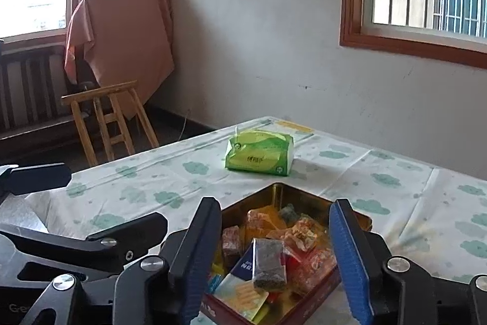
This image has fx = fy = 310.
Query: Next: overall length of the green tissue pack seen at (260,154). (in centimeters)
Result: Around 14.0cm long.
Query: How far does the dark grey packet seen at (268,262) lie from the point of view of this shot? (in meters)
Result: The dark grey packet seen at (268,262) sits about 0.316m away.
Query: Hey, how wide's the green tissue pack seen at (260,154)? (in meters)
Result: 0.091m, roughly.
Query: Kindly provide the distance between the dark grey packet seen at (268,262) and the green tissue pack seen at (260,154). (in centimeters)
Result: Approximately 32.3cm.
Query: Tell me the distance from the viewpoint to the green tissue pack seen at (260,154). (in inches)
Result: I'd estimate 24.6in.
